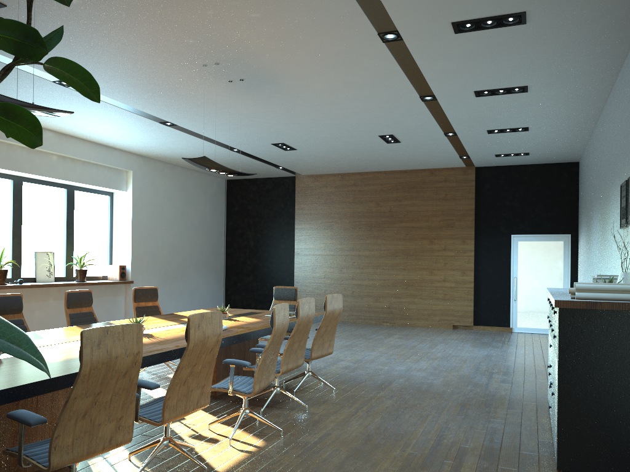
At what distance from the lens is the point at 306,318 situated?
213 inches

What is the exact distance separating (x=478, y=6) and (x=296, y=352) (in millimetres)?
3603

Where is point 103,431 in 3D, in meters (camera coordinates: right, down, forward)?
(-1.18, 0.95, 3.03)

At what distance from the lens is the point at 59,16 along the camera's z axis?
5.01 metres

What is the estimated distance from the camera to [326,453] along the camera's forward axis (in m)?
4.20

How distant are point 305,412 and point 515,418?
2.02 meters

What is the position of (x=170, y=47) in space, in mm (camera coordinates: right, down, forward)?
(-1519, -2241, 5715)

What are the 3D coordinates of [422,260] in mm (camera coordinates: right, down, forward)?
(2509, -21, 12739)

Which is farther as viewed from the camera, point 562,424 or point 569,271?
point 569,271

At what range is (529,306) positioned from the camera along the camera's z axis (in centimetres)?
1198

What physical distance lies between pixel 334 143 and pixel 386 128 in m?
1.45

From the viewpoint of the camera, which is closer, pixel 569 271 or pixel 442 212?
pixel 569 271

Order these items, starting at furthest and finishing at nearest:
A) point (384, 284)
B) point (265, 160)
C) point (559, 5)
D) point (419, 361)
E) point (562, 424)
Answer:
point (384, 284) → point (265, 160) → point (419, 361) → point (559, 5) → point (562, 424)

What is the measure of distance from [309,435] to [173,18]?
3953 mm

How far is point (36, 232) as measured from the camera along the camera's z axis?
9.81m

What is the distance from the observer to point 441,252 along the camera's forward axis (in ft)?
41.3

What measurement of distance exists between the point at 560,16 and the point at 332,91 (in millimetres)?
2962

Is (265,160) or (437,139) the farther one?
(265,160)

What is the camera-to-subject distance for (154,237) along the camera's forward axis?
12072 millimetres

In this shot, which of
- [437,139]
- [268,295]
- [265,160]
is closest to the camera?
[437,139]

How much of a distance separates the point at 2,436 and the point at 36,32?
2.91 meters

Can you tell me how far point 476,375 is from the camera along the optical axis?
7255mm

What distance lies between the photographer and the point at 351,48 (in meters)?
5.68
